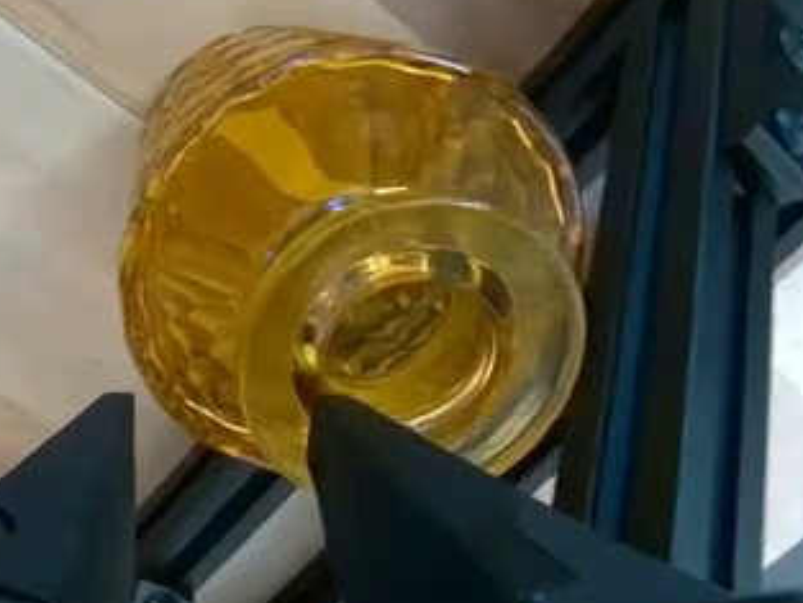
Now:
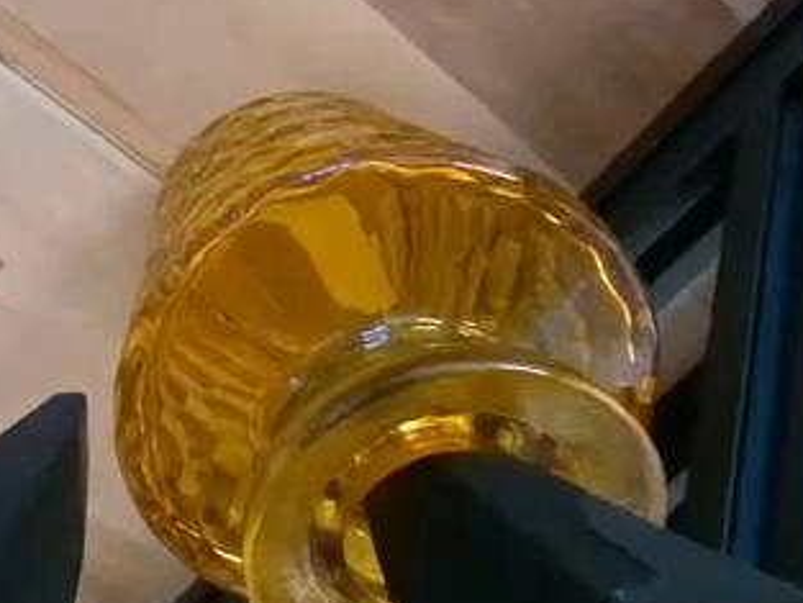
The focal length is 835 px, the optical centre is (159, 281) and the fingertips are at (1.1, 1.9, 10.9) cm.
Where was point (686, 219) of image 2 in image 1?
[581, 130]
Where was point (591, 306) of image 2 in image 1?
[521, 165]
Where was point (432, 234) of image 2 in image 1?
[370, 120]
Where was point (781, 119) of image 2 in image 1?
[660, 31]
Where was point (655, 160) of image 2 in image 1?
[559, 76]
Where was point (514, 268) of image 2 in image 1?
[447, 140]
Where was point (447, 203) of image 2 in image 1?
[382, 90]
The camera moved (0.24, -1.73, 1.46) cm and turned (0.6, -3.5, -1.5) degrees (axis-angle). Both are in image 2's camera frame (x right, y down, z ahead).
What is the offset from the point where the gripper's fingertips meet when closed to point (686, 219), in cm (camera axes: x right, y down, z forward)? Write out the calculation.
Same point in image 1: (581, 130)
Lens distortion: small
Corrected for the turn = (581, 130) rotated by (-0.6, 3.5, 1.5) degrees = (650, 146)
Disparity in y = 146 − 219 = -73 px
Pixels from centre = 146 − 281 = -135 px
Depth = (focal length × move down − pixels from centre × move ahead) ÷ disparity = (835 × (-1.73) − (-135) × 1.46) ÷ (-73) = (-1444.55 − (-197.1)) ÷ (-73) = -1247.45 ÷ (-73) = 17.1 cm
Right of the camera = (x − centre x) × depth ÷ focal length = (686 − 159) × 17.1 ÷ 835 = 10.8 cm
Down from the camera = (y − centre y) × depth ÷ focal length = (219 − 281) × 17.1 ÷ 835 = -1.3 cm
From the fingertips = (right, down, depth) − fingertips = (10.8, -1.3, 17.1) − (1.1, 1.9, 10.9) = (9.7, -3.2, 6.2) cm
Would the fingertips close on that exact spot? no
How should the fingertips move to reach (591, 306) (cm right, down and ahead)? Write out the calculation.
Same point in image 1: (521, 165)
Lens distortion: small
Corrected for the turn = (521, 165) rotated by (-0.6, 3.5, 1.5) degrees = (586, 181)
Disparity in y = 181 − 306 = -125 px
Pixels from centre = 181 − 281 = -100 px
Depth = (focal length × move down − pixels from centre × move ahead) ÷ disparity = (835 × (-1.73) − (-100) × 1.46) ÷ (-125) = (-1444.55 − (-146)) ÷ (-125) = -1298.55 ÷ (-125) = 10.4 cm
Right of the camera = (x − centre x) × depth ÷ focal length = (591 − 159) × 10.4 ÷ 835 = 5.4 cm
Down from the camera = (y − centre y) × depth ÷ focal length = (306 − 281) × 10.4 ÷ 835 = 0.3 cm
From the fingertips = (right, down, depth) − fingertips = (5.4, 0.3, 10.4) − (1.1, 1.9, 10.9) = (4.3, -1.6, -0.5) cm
Would the fingertips close on that exact spot? maybe
